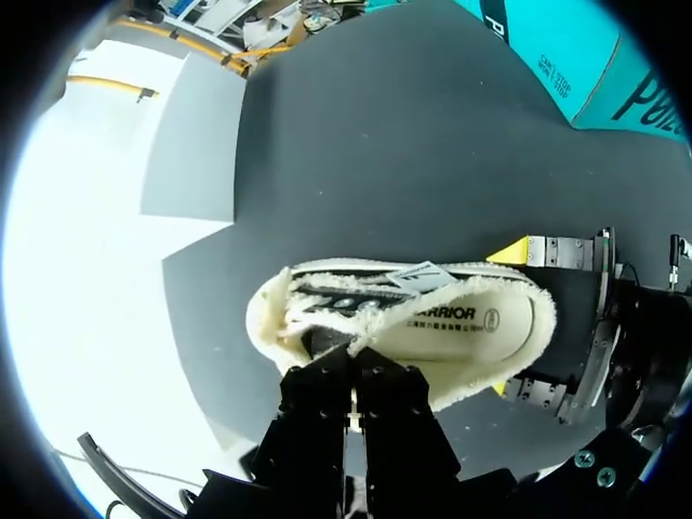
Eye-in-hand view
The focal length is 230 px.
Of pixel (256,189) and pixel (204,255), which lies nearer to the camera?
(A) pixel (204,255)
(B) pixel (256,189)
(B)
which is nearer, pixel (198,162) or pixel (483,225)
(A) pixel (198,162)
(B) pixel (483,225)
(B)
I want to know how far pixel (198,162) is from pixel (541,292).
(A) 1525 mm
(B) 755 mm
(C) 3078 mm
(D) 374 mm
(D)
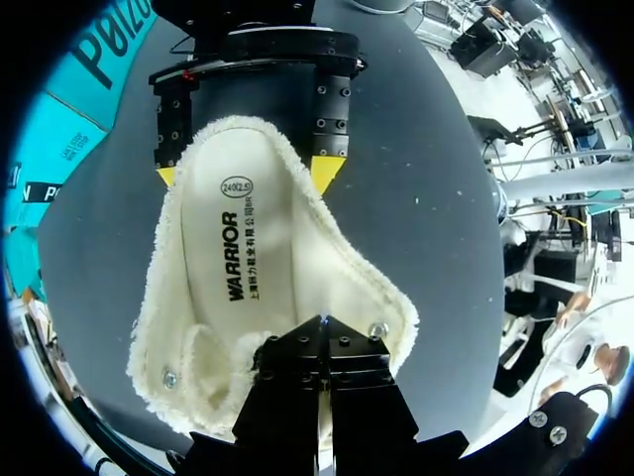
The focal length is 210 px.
I want to know how far pixel (305,117) is from pixel (429,282).
(A) 55 mm
(B) 162 mm
(C) 278 mm
(D) 94 mm
(B)
